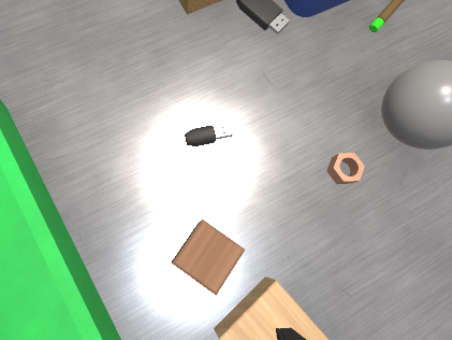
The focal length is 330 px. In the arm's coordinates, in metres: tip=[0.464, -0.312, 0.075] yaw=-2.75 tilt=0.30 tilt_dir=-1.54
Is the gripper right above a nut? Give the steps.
Nut: at (352, 166)
Spot straight below the gripper: (174, 321)
Error right in the picture ≈ 0.126 m
Error up in the picture ≈ 0.090 m
Picture right, in the arm's axes = (cos(yaw), sin(yaw)) = (cos(-2.75), sin(-2.75)) = (-0.924, -0.382)
Picture up, in the arm's axes = (-sin(yaw), cos(yaw)) = (0.382, -0.924)
Move = error right × picture right + error up × picture up = 0.126 × (-0.924, -0.382) + 0.090 × (0.382, -0.924) = (-0.082, -0.131) m
Target = tip + move = (0.464, -0.312) + (-0.082, -0.131) = (0.382, -0.443) m
Distance to move = √((-0.082)² + (-0.131)²) = 0.155 m
Lined up (within 0.02 m)? 0.155 ≥ 0.02, so no
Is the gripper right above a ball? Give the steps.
Ball: at (435, 104)
Spot straight below the gripper: (174, 321)
Error right in the picture ≈ 0.154 m
Error up in the picture ≈ 0.114 m
Picture right, in the arm's axes = (cos(yaw), sin(yaw)) = (cos(-2.75), sin(-2.75)) = (-0.924, -0.382)
Picture up, in the arm's axes = (-sin(yaw), cos(yaw)) = (0.382, -0.924)
Move = error right × picture right + error up × picture up = 0.154 × (-0.924, -0.382) + 0.114 × (0.382, -0.924) = (-0.099, -0.164) m
Target = tip + move = (0.464, -0.312) + (-0.099, -0.164) = (0.365, -0.476) m
Distance to move = √((-0.099)² + (-0.164)²) = 0.192 m
Lined up (within 0.02 m)? 0.192 ≥ 0.02, so no
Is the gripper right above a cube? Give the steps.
Cube: at (208, 256)
Spot straight below the gripper: (174, 321)
Error right in the picture ≈ 0.019 m
Error up in the picture ≈ 0.036 m
Picture right, in the arm's axes = (cos(yaw), sin(yaw)) = (cos(-2.75), sin(-2.75)) = (-0.924, -0.382)
Picture up, in the arm's axes = (-sin(yaw), cos(yaw)) = (0.382, -0.924)
Move = error right × picture right + error up × picture up = 0.019 × (-0.924, -0.382) + 0.036 × (0.382, -0.924) = (-0.004, -0.041) m
Target = tip + move = (0.464, -0.312) + (-0.004, -0.041) = (0.460, -0.353) m
Distance to move = √((-0.004)² + (-0.041)²) = 0.041 m
Lined up (within 0.02 m)? 0.041 ≥ 0.02, so no
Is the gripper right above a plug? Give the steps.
Plug: at (207, 135)
Spot straight below the gripper: (174, 321)
Error right in the picture ≈ 0.026 m
Error up in the picture ≈ 0.112 m
Picture right, in the arm's axes = (cos(yaw), sin(yaw)) = (cos(-2.75), sin(-2.75)) = (-0.924, -0.382)
Picture up, in the arm's axes = (-sin(yaw), cos(yaw)) = (0.382, -0.924)
Move = error right × picture right + error up × picture up = 0.026 × (-0.924, -0.382) + 0.112 × (0.382, -0.924) = (0.019, -0.113) m
Target = tip + move = (0.464, -0.312) + (0.019, -0.113) = (0.483, -0.425) m
Distance to move = √(0.019² + (-0.113)²) = 0.115 m
Lined up (within 0.02 m)? 0.115 ≥ 0.02, so no
